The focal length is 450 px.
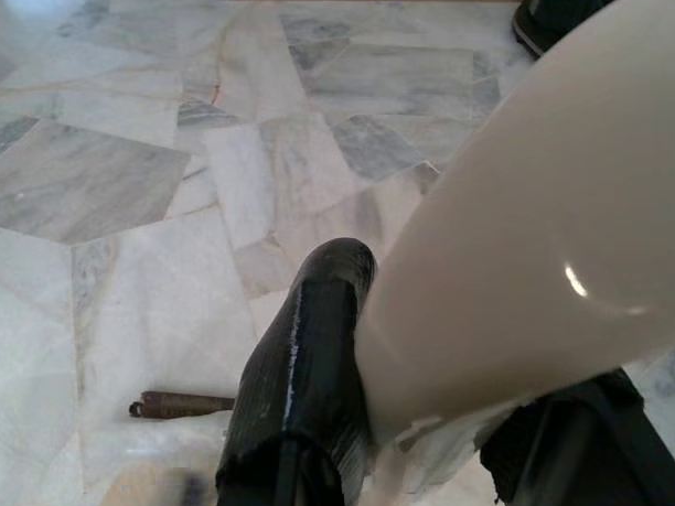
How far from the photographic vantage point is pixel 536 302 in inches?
2.49

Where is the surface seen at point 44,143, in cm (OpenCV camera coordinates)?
(-66.9, -24.9, 100.9)

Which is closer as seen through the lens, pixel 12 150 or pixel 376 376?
pixel 376 376

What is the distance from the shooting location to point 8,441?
688mm

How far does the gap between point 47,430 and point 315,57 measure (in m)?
1.05

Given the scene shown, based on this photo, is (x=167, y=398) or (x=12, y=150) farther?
(x=12, y=150)

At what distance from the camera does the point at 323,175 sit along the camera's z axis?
100.3 cm

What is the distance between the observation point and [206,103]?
110.8 centimetres

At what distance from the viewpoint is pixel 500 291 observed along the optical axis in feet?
0.21

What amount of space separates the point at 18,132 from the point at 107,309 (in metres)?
0.54

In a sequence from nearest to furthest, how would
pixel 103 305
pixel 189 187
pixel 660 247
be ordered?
1. pixel 660 247
2. pixel 103 305
3. pixel 189 187

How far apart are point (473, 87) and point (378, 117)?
0.29 meters

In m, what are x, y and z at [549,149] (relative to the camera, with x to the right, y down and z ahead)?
(0.030, -0.014, 0.062)

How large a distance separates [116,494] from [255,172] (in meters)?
0.65

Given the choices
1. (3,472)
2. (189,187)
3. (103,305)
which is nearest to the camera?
(3,472)

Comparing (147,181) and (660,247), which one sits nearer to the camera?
(660,247)

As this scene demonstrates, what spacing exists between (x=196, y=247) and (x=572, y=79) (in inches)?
34.79

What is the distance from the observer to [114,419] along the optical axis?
711 mm

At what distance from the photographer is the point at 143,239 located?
891 mm

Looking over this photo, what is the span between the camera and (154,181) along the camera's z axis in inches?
38.16

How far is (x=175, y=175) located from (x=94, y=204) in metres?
0.18

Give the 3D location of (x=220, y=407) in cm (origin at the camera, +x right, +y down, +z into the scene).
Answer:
(-19.0, 25.0, 71.9)

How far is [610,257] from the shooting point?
0.06m
